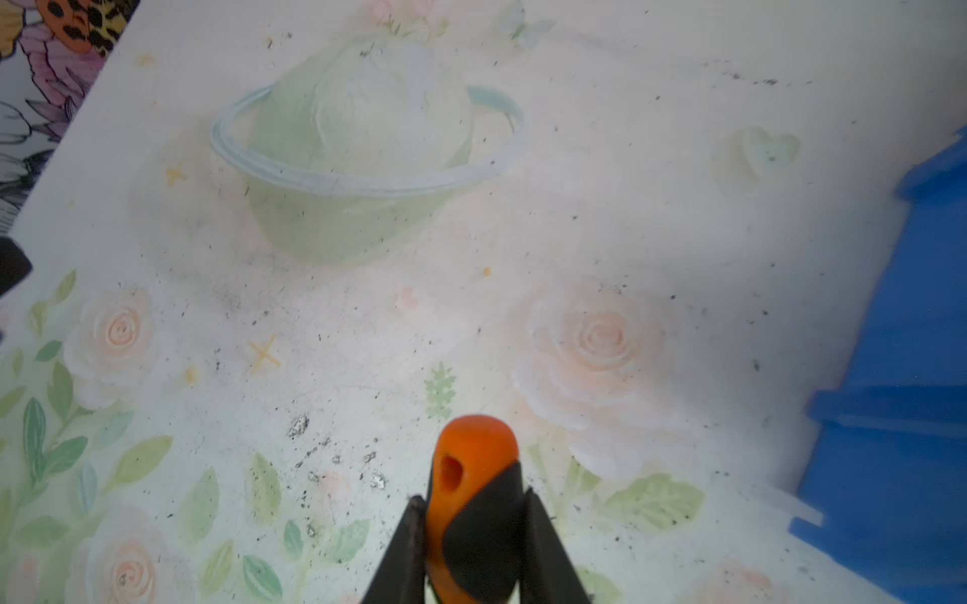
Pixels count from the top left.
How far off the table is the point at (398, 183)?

It's 0 mm up.

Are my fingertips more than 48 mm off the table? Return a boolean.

True

